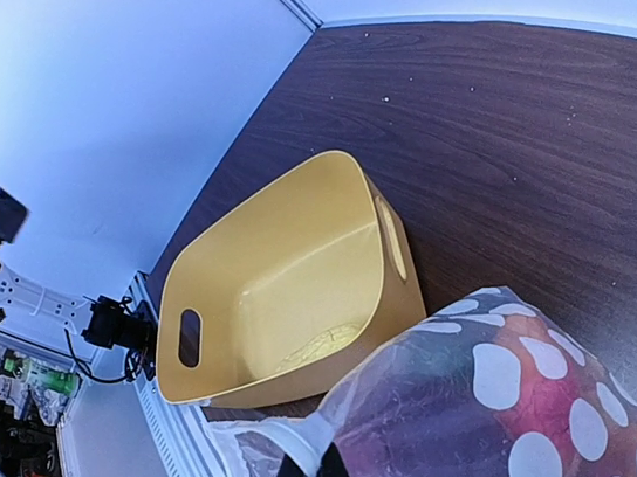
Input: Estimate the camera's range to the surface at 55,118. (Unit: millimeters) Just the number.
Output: 649
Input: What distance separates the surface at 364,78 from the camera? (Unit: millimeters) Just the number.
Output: 615
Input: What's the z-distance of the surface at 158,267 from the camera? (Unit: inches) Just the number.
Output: 31.7
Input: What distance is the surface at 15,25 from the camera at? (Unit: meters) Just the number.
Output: 0.529
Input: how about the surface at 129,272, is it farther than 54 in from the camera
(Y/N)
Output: N
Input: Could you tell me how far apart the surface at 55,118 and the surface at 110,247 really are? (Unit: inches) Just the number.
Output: 12.4
